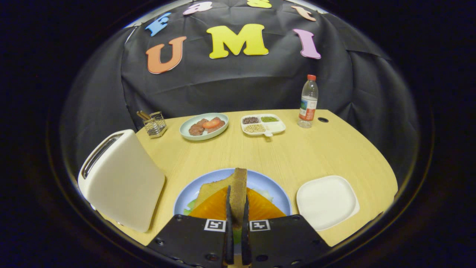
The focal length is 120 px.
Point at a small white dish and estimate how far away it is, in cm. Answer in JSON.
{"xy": [277, 128], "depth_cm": 41.9}
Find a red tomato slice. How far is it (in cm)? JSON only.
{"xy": [212, 123], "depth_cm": 47.8}
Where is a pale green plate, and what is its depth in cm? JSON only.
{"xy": [187, 136], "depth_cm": 39.2}
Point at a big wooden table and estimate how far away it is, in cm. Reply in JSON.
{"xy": [297, 153], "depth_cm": 31.1}
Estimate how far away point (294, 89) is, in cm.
66.9
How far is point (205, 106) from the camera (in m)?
0.72
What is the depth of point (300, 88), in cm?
66.3
